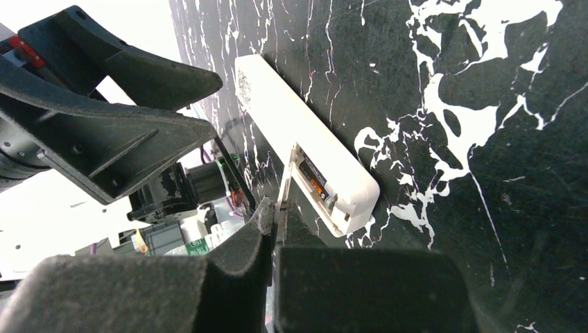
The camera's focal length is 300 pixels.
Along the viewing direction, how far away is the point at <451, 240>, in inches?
That's 4.5 inches.
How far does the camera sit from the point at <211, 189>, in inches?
Looks like 18.4 inches.
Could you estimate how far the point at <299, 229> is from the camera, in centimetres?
About 9.9 centimetres.
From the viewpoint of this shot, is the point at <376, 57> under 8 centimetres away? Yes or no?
no
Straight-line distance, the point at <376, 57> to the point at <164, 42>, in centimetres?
61.2 centimetres
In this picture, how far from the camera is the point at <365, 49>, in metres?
0.126 metres, roughly.
